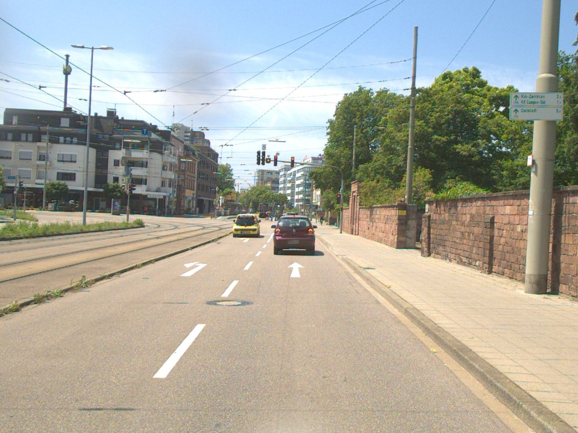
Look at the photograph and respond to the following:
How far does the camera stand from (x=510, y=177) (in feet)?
161

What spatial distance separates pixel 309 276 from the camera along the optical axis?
51.1ft

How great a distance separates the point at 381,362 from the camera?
6582mm

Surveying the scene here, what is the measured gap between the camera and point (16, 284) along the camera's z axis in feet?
40.5

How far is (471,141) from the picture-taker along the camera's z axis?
49.9m

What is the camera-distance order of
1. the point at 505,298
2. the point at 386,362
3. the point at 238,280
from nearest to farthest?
the point at 386,362 → the point at 505,298 → the point at 238,280

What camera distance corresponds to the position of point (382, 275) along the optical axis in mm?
14861

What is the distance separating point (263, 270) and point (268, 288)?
449 centimetres

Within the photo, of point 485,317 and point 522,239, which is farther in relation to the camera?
point 522,239

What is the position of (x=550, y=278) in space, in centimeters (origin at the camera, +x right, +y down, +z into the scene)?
(512, 115, 1244)

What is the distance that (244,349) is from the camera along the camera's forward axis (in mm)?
7060

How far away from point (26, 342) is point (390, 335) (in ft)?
14.0

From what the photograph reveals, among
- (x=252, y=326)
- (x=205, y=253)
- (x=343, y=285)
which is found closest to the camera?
(x=252, y=326)

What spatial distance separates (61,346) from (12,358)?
0.70m

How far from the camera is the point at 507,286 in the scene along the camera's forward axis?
42.0 feet

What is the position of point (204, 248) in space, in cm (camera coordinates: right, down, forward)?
(-368, 132, 2838)

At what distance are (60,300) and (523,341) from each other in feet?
24.6

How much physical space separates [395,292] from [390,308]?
1.16 metres

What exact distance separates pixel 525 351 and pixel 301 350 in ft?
7.68

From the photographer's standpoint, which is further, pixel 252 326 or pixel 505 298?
pixel 505 298

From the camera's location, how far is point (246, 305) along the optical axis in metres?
10.6

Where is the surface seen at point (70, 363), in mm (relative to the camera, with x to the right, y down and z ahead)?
(-2128, 1371, 6381)

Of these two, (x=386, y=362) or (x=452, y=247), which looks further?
(x=452, y=247)
